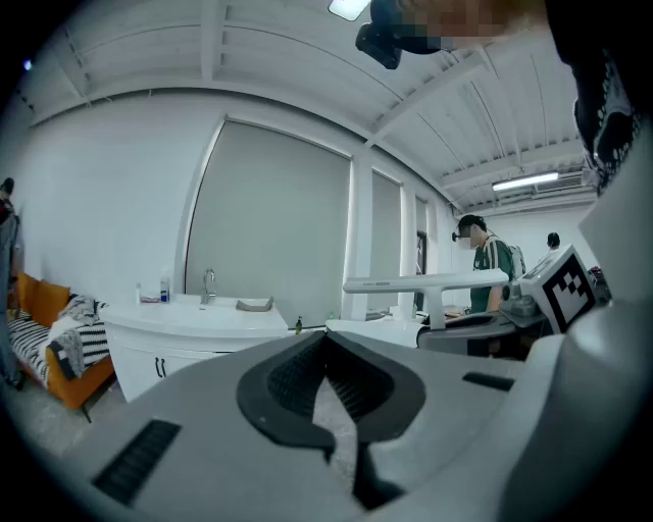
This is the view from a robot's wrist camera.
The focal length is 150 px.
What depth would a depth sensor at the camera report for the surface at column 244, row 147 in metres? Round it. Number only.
1.2

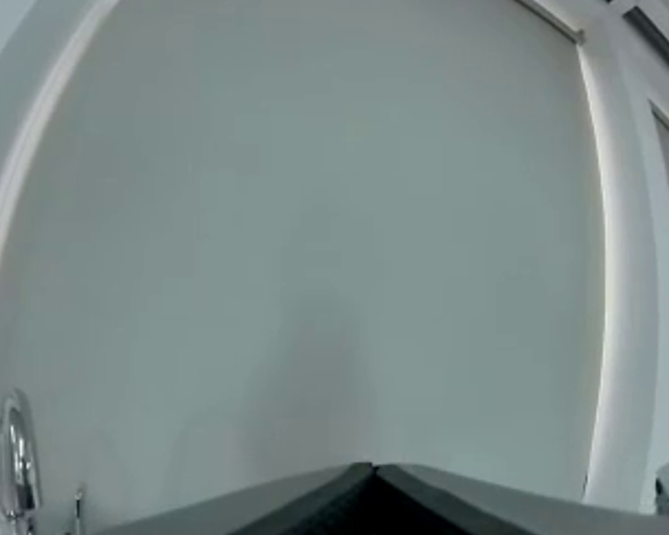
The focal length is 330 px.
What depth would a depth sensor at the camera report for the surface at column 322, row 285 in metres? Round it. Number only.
0.6

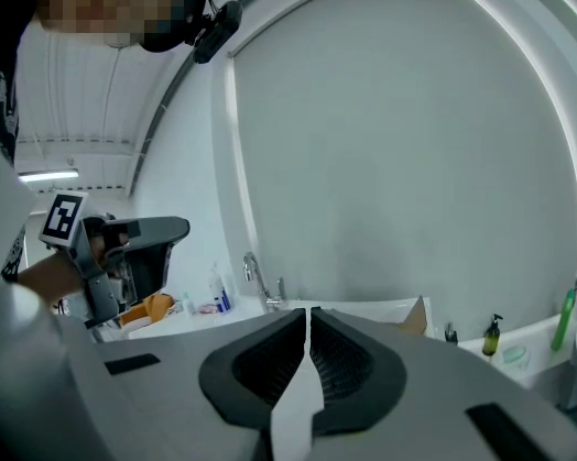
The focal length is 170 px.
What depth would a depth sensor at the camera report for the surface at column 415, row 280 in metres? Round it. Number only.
0.5

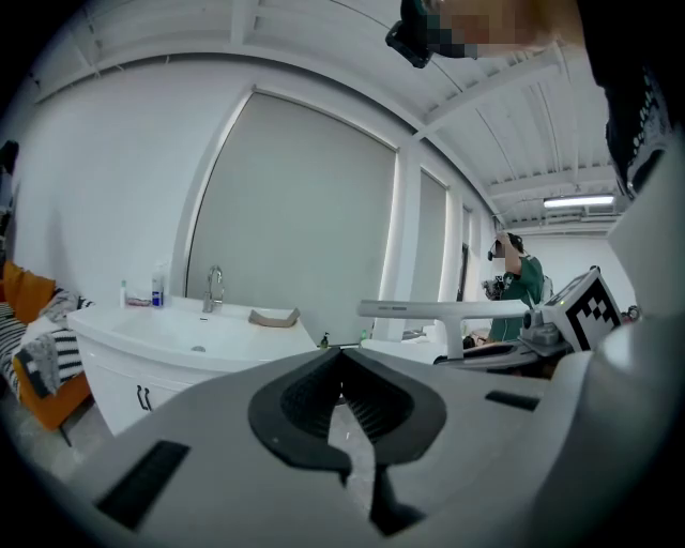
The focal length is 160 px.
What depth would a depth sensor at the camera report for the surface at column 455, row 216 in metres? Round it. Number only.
1.8

